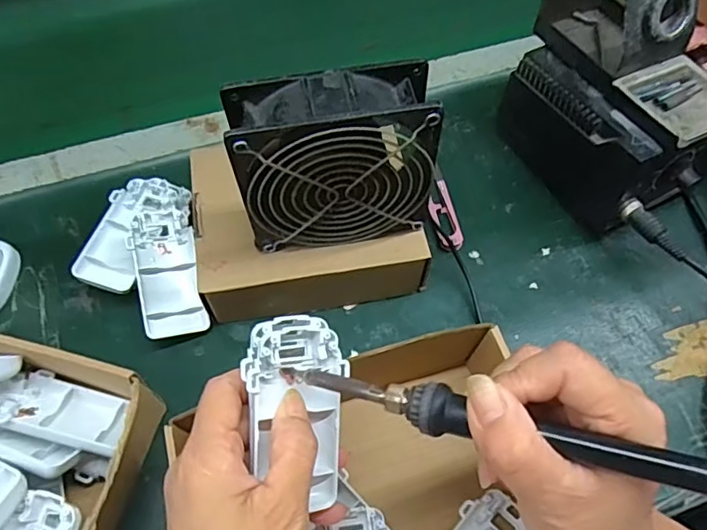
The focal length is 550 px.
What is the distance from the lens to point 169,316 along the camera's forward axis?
15.84 inches

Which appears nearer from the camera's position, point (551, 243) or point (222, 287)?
point (222, 287)

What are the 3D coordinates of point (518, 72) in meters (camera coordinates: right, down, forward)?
(0.136, -0.160, 0.458)

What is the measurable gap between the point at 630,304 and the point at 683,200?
12.6 cm

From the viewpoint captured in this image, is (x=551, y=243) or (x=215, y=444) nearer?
(x=215, y=444)

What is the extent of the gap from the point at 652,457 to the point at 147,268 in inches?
13.21

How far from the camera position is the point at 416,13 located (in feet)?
2.286

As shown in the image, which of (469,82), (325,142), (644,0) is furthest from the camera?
(469,82)

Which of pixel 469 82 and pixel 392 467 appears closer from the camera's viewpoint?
pixel 392 467

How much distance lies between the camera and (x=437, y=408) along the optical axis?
0.780ft

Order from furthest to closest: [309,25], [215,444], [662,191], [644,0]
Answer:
[309,25] > [662,191] > [644,0] > [215,444]

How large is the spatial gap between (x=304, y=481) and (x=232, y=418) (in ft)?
0.149

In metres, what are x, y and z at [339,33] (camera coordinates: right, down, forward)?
(-0.017, -0.290, 0.694)

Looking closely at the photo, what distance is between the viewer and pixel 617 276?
17.57 inches

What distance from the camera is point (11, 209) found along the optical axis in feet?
1.508

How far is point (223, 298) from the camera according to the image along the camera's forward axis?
0.388 meters

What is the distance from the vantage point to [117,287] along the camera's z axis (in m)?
0.403

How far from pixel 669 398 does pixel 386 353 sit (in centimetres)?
21.8

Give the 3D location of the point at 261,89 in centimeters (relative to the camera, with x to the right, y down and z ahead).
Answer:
(-5.2, -9.9, 31.1)

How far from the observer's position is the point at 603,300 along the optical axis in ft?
1.428

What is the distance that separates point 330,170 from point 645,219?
25.6cm

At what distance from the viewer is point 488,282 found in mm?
440

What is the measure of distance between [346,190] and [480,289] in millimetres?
155
